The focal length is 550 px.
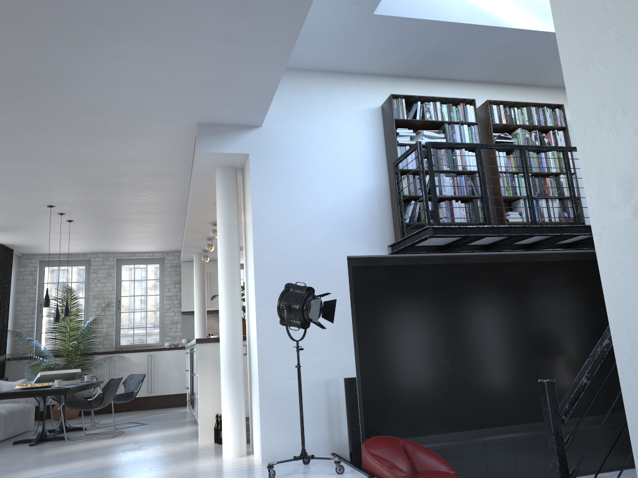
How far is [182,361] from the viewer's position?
1140 cm

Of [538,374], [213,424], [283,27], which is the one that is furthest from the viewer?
[213,424]

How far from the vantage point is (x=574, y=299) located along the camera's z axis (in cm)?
647

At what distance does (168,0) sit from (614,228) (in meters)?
3.39

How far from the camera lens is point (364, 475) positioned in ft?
14.2

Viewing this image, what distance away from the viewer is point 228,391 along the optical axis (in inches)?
217

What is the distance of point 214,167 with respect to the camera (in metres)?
6.10

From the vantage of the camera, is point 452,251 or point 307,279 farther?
point 452,251

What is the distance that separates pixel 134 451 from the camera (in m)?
6.18

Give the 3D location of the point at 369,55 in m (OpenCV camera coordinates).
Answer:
(0.54, -1.74, 5.92)

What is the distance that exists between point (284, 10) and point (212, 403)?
4713mm

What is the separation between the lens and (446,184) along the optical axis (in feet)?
19.5

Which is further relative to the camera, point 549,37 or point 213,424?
point 213,424

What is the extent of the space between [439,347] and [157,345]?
786cm

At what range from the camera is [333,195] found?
5.86m

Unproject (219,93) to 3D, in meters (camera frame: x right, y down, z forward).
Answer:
(-0.90, -1.13, 5.03)

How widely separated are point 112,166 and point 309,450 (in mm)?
4028

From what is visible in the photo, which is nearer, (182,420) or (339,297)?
(339,297)

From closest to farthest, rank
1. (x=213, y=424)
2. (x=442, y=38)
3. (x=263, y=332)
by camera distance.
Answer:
(x=263, y=332)
(x=442, y=38)
(x=213, y=424)

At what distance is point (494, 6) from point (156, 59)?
11.2 feet

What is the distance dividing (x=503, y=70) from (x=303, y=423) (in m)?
4.52

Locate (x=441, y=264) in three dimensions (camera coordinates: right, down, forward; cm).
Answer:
(136, 53, 613)

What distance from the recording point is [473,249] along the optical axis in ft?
20.0
